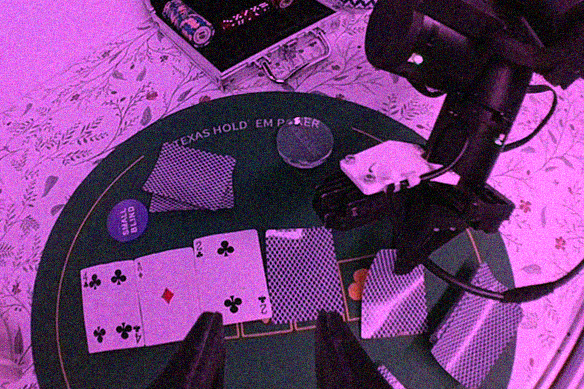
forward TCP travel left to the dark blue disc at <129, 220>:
20 cm
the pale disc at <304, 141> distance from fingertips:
28 cm
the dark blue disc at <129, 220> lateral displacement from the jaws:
14 cm left
